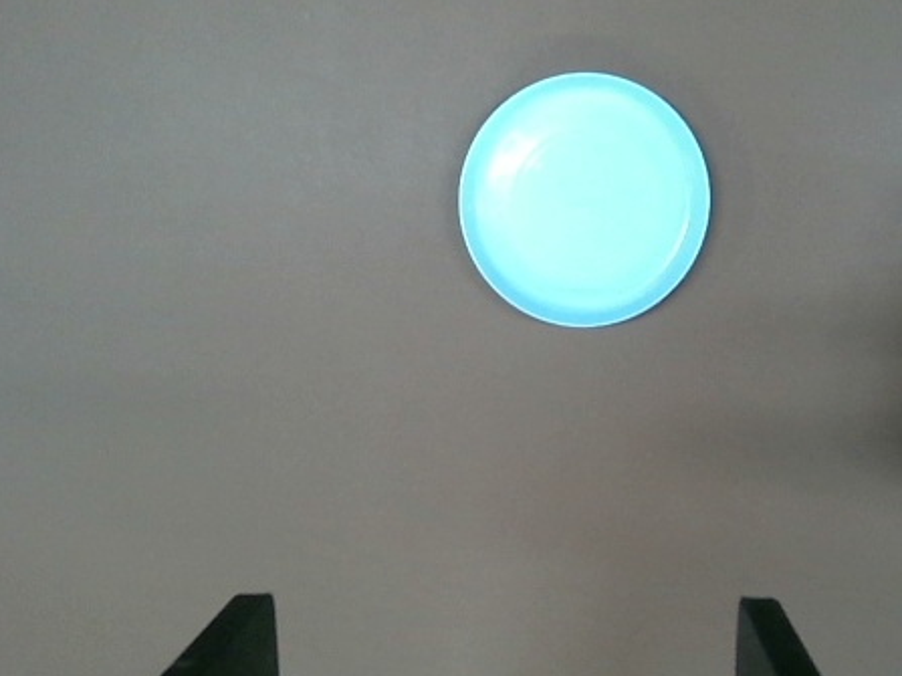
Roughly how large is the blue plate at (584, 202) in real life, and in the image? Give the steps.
Actual size ≈ 18.8 cm
Opposite edges: (585, 73), (585, 327)
Size in pixels = 327 - 73 = 254 px
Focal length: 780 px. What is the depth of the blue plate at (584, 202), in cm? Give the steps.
Distance from the camera = focal length * actual size / size in pixels = 780 * 18.8 / 254 = 57.7 cm
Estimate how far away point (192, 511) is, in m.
0.665
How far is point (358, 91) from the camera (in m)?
0.596
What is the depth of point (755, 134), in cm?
58.1
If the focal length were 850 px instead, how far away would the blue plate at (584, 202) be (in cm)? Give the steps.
Distance from the camera = focal length * actual size / size in pixels = 850 * 18.8 / 254 = 62.9 cm
